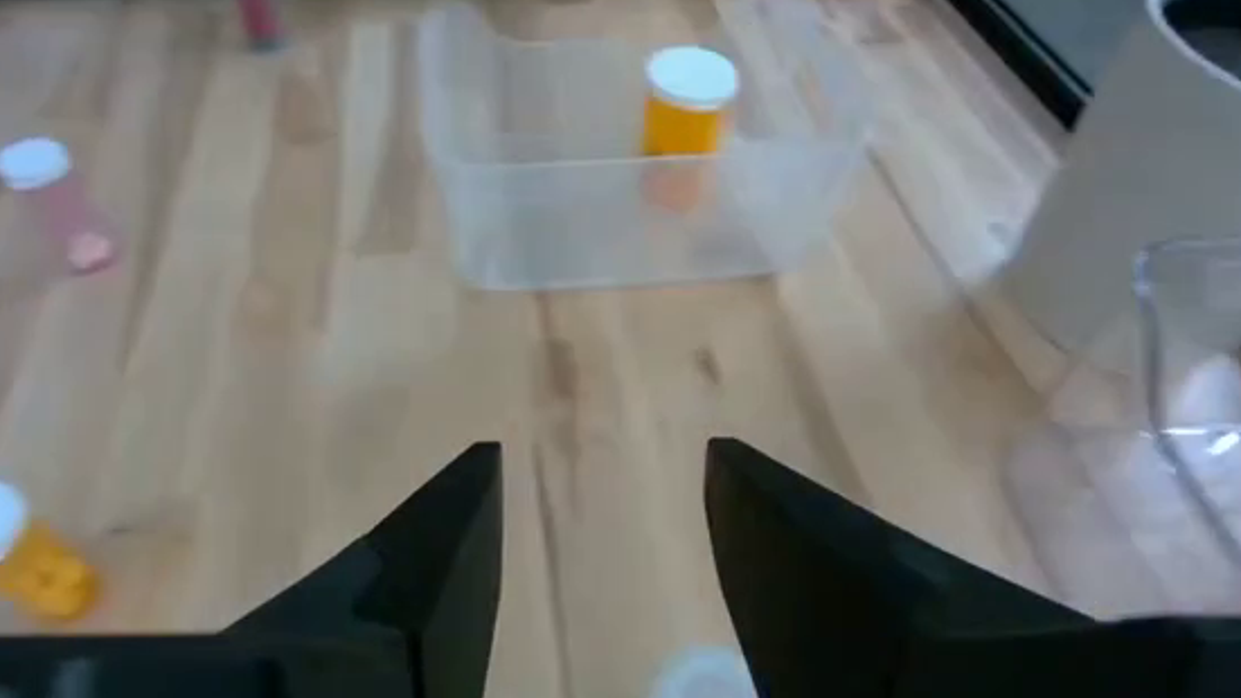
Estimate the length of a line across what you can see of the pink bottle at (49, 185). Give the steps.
True span ≈ 6.5 cm
Edges: (17, 143), (109, 262)
Span in pixels = sqrt((109 - 17)^2 + (262 - 143)^2) = 150 px
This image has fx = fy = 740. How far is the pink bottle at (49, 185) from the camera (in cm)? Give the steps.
Depth = focal length * true span / span in pixels = 740 * 6.5 / 150 = 32.1 cm
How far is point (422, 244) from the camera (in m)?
0.37
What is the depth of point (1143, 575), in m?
0.28
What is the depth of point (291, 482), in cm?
28.9
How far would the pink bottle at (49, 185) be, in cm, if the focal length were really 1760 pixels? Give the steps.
Depth = focal length * true span / span in pixels = 1760 * 6.5 / 150 = 76.3 cm
